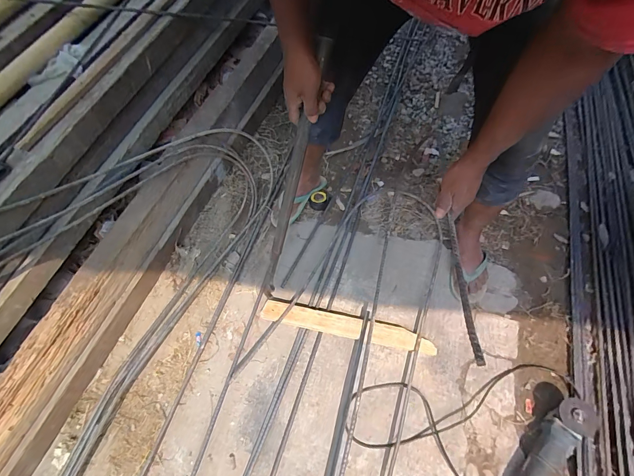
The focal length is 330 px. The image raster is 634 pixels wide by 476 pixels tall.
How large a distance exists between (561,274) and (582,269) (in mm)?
77

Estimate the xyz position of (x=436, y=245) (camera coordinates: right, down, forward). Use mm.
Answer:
(399, 26, 1109)

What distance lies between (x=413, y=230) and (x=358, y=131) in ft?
1.735

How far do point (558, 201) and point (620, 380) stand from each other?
1.987 ft

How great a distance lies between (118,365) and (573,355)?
52.35 inches

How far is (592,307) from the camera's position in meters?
1.011

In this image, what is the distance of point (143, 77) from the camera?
1.130m

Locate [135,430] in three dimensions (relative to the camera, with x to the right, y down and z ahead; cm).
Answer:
(-50.6, 53.7, 92.7)

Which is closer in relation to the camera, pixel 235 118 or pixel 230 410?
pixel 230 410

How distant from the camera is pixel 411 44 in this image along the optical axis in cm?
167.8

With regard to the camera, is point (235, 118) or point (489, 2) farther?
point (235, 118)

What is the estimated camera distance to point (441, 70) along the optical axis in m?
1.606

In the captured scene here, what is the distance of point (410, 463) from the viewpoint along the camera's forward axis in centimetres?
84.3

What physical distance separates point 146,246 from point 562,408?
1235 millimetres

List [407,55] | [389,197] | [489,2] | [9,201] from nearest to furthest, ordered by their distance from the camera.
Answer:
[489,2] < [9,201] < [389,197] < [407,55]

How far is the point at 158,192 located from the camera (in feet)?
3.414

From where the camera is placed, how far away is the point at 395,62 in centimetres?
160.8

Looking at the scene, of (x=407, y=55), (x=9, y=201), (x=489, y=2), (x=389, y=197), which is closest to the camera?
(x=489, y=2)

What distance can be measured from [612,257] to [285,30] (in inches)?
47.86

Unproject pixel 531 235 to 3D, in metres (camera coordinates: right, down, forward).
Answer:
(0.726, -0.008, 1.127)

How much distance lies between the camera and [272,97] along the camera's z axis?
1515 millimetres

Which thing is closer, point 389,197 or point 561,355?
point 561,355

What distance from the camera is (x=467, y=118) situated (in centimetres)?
144.4
